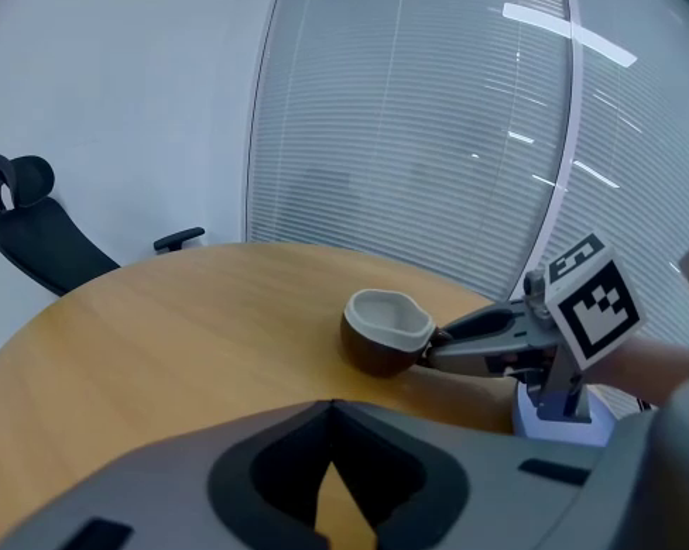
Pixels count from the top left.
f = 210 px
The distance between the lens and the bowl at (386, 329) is 19 centimetres.
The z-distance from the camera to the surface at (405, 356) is 19 centimetres.
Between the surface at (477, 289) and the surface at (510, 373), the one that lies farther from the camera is the surface at (477, 289).
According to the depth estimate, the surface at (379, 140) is 61 centimetres from the camera.
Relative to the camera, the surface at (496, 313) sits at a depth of 20 centimetres.
